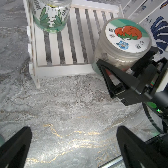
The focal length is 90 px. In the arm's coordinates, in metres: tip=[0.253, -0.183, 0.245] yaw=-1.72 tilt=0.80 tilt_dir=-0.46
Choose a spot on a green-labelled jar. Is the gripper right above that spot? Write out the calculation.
Green-labelled jar: at (51, 14)
Spot straight below the gripper: (53, 115)
Error right in the picture ≈ -0.032 m
Error up in the picture ≈ 0.185 m
Picture right, in the arm's axes = (cos(yaw), sin(yaw)) = (cos(-1.72), sin(-1.72)) = (-0.149, -0.989)
Picture up, in the arm's axes = (-sin(yaw), cos(yaw)) = (0.989, -0.149)
Move = error right × picture right + error up × picture up = -0.032 × (-0.149, -0.989) + 0.185 × (0.989, -0.149) = (0.188, 0.004) m
Goal = tip + move = (0.253, -0.183) + (0.188, 0.004) = (0.441, -0.179) m
Distance to move = √(0.188² + 0.004²) = 0.188 m
Lined up (within 0.02 m)? 0.188 ≥ 0.02, so no
